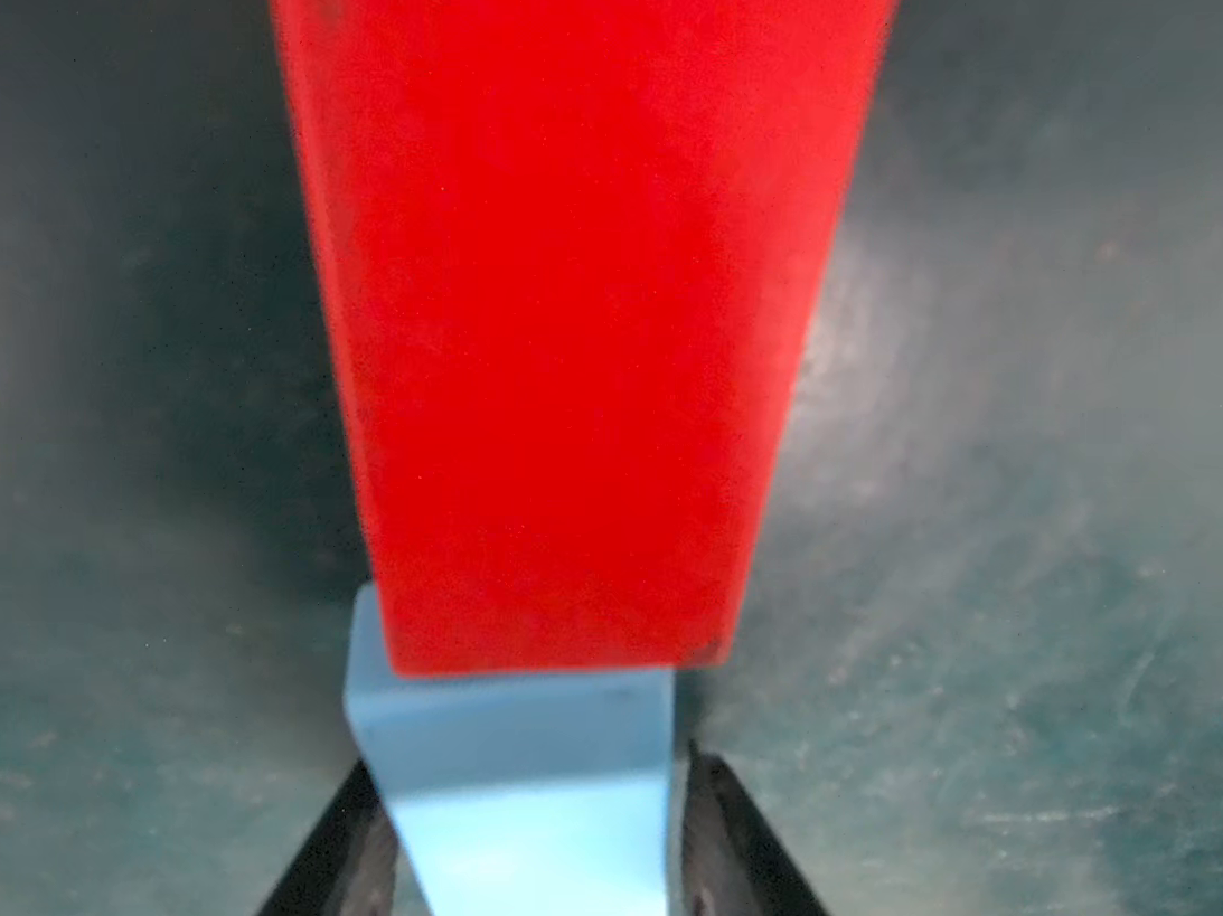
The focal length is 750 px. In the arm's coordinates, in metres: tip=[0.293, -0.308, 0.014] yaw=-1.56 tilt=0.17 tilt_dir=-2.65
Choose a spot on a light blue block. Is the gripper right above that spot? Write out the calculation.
Light blue block: pixel (520, 821)
Going straight down, the gripper lands at: (542, 808)
Error right in the image ≈ -0.003 m
Error up in the image ≈ 0.014 m
Image right, in the arm's axes = (cos(yaw), sin(yaw)) = (cos(-1.56), sin(-1.56)) = (0.011, -1.000)
Image up, in the arm's axes = (-sin(yaw), cos(yaw)) = (1.000, 0.011)
Move = error right × image right + error up × image up = -0.003 × (0.011, -1.000) + 0.014 × (1.000, 0.011) = (0.014, 0.003) m
New position = tip + move = (0.293, -0.308) + (0.014, 0.003) = (0.307, -0.305) m
Length of the move = √(0.014² + 0.003²) = 0.014 m
Lined up (within 0.02 m)? 0.014 < 0.02, so yes
